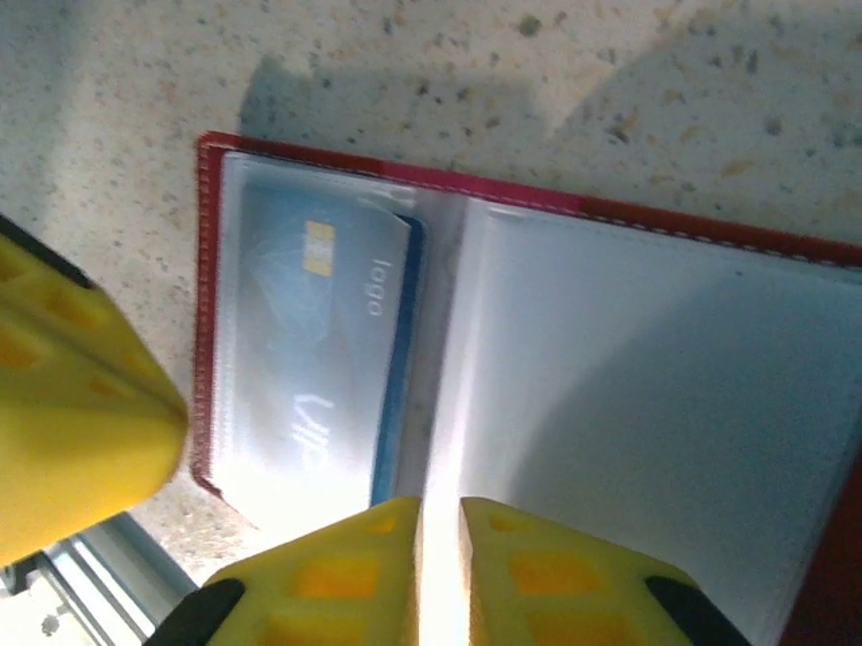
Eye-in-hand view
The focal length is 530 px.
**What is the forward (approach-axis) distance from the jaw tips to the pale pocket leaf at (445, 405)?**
Roughly 0.7 in.

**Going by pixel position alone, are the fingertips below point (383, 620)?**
No.

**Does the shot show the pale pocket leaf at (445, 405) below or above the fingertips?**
Above.

